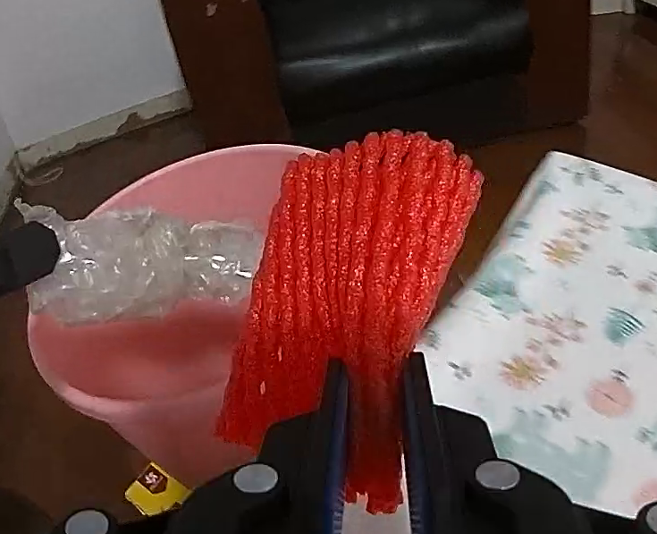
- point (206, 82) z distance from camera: 100.8 centimetres
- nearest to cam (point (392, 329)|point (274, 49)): point (392, 329)
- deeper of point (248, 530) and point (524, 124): point (524, 124)
